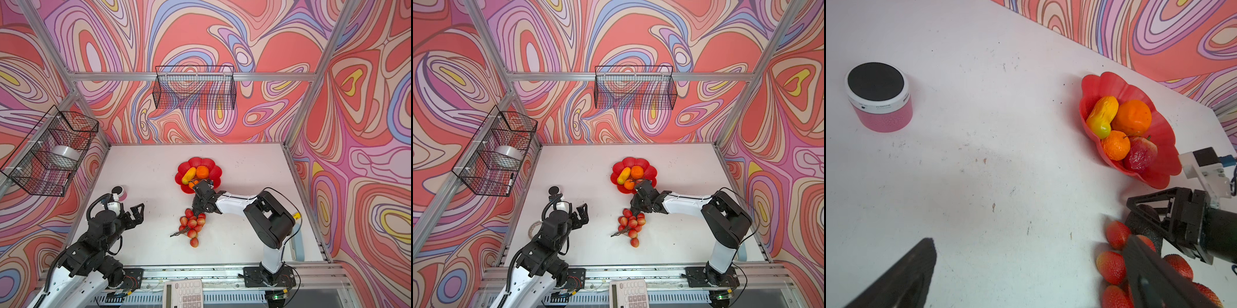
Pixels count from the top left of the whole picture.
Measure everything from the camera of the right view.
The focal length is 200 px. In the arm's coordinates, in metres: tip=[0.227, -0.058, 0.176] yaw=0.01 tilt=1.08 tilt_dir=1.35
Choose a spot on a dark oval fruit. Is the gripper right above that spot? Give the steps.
Dark oval fruit: pixel (1136, 222)
Spot straight below the gripper: (965, 264)
Gap right in the image ≈ 0.248 m
Gap up in the image ≈ 0.053 m
Image right, in the arm's axes = (cos(yaw), sin(yaw)) = (cos(0.01), sin(0.01)) = (1.000, 0.010)
Image up, in the arm's axes = (-sin(yaw), cos(yaw)) = (-0.010, 1.000)
Move = gap right · image right + gap up · image up = 0.248 · (1.000, 0.010) + 0.053 · (-0.010, 1.000) = (0.247, 0.055) m
Target = tip + move = (0.227, -0.058) + (0.247, 0.055) = (0.474, -0.003) m
Length of the move = √(0.247² + 0.055²) = 0.253 m
Lined up (within 0.02 m)? 0.253 ≥ 0.02, so no
